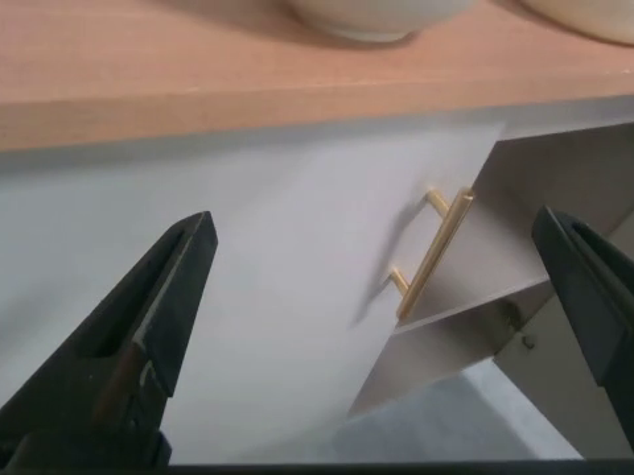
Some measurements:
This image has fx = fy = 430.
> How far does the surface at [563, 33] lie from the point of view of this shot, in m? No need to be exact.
I'd say 0.26 m.
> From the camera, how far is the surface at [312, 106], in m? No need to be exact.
Approximately 0.17 m.
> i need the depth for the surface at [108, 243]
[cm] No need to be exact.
That's 20 cm.
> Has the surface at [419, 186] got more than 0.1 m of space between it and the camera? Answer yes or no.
yes
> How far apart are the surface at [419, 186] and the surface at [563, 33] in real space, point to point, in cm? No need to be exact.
About 13 cm, straight-line.
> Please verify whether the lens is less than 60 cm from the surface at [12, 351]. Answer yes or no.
yes
